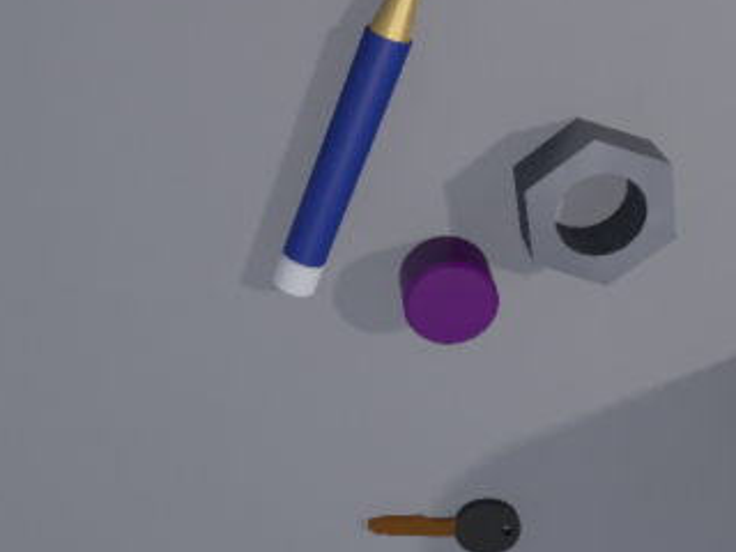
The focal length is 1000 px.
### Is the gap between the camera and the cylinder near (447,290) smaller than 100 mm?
no

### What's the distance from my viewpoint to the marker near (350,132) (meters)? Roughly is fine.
Roughly 0.28 m.

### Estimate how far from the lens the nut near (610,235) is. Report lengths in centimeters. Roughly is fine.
Looks like 30 cm.

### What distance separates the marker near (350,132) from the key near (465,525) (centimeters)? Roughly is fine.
Approximately 15 cm.

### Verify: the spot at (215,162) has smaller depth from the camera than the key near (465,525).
yes

